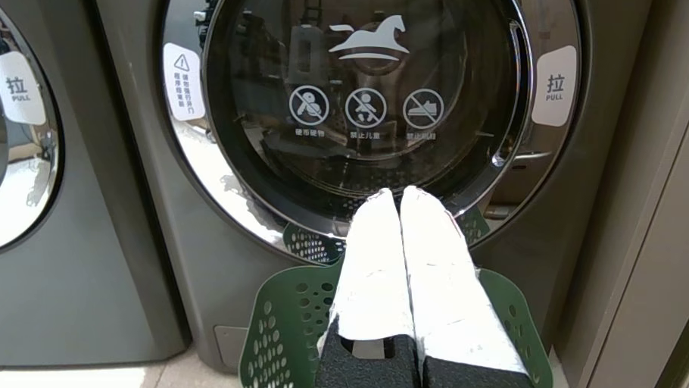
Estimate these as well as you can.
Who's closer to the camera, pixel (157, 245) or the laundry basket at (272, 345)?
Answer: The closer one is the laundry basket at (272, 345).
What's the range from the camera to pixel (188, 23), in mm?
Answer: Close to 594mm.
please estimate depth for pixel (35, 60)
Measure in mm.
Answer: It's roughly 652mm from the lens.
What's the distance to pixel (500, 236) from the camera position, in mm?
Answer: Looks like 715mm.
